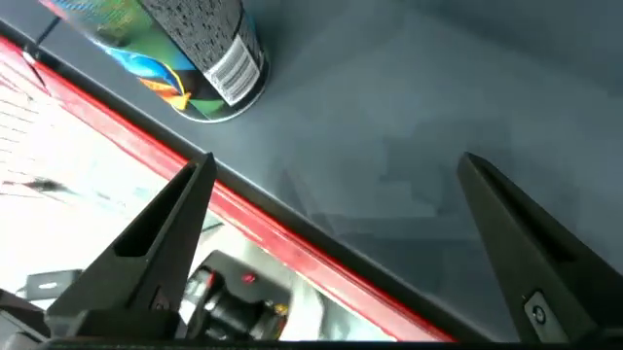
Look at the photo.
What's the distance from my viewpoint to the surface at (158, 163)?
20.3 centimeters.
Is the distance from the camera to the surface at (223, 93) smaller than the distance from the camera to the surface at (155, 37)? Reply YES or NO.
NO.
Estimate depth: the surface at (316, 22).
18.5 centimeters.
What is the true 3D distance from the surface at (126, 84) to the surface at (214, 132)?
7.7 centimeters.
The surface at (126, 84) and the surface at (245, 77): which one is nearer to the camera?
The surface at (245, 77).
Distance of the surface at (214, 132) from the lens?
18.4 centimeters.
